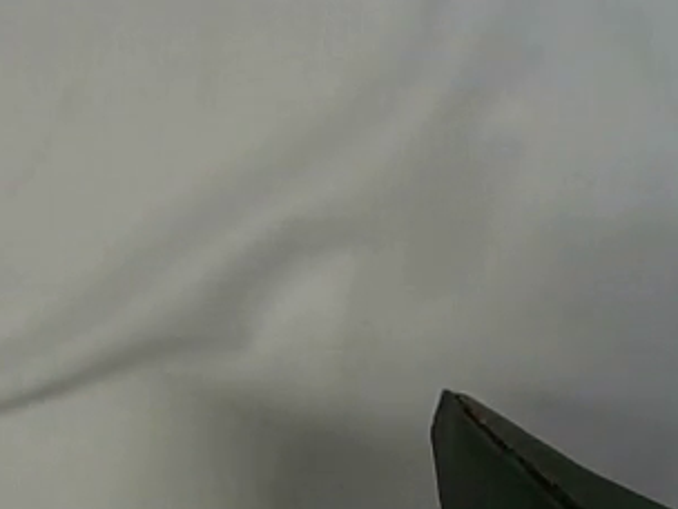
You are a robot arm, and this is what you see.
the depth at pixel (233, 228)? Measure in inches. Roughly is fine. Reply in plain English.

Pixel (233, 228) sits 9in from the camera.

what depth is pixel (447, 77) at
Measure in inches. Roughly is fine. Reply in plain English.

From where the picture was taken, pixel (447, 77) is about 8in away.

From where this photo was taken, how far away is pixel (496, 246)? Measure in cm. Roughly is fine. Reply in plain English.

In camera coordinates, pixel (496, 246) has a depth of 20cm.

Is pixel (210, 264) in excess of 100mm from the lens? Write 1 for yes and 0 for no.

1

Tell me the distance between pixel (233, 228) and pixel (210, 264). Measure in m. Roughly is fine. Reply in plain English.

Taking depth into account, pixel (233, 228) and pixel (210, 264) are 0.01m apart.

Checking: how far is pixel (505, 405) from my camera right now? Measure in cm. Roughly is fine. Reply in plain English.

From the viewpoint of this photo, pixel (505, 405) is 21cm away.

